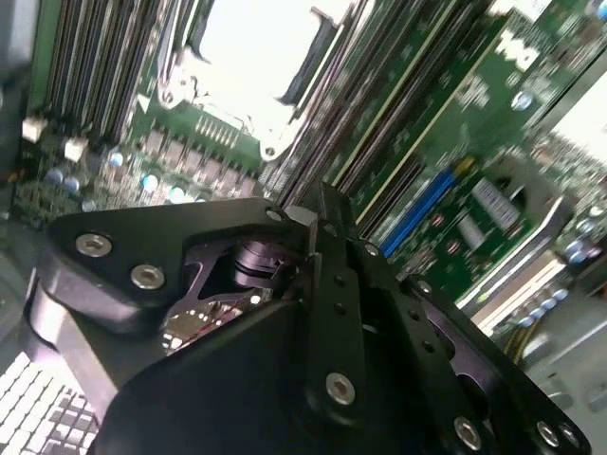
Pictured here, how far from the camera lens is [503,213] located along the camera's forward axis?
14.8 centimetres

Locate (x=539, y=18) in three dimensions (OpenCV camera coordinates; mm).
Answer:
(102, -88, 159)

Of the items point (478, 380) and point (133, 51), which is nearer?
point (478, 380)

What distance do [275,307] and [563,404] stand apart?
22.0 centimetres

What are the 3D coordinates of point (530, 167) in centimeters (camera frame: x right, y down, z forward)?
(9.2, -2.3, 15.0)

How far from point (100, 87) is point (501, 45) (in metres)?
0.19

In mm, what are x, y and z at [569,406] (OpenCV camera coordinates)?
(152, 103, 211)

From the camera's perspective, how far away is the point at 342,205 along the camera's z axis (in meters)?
0.16

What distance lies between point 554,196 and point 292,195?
12.2 cm

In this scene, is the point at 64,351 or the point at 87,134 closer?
the point at 64,351

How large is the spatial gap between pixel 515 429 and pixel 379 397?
37mm

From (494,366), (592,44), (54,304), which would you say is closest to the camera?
(54,304)

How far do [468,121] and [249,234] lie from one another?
134 mm

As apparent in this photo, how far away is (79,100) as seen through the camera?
0.18 m

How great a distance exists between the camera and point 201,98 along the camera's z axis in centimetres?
17.8

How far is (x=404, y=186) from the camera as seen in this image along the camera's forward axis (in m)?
0.20

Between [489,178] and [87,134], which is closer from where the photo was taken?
[489,178]

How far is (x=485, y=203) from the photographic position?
0.16 meters

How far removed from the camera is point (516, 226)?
0.14 metres

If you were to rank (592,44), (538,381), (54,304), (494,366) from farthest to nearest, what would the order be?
1. (538,381)
2. (592,44)
3. (494,366)
4. (54,304)

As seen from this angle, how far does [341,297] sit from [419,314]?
0.02m

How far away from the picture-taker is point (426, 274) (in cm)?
17.6

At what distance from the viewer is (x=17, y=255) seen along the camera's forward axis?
0.674 ft
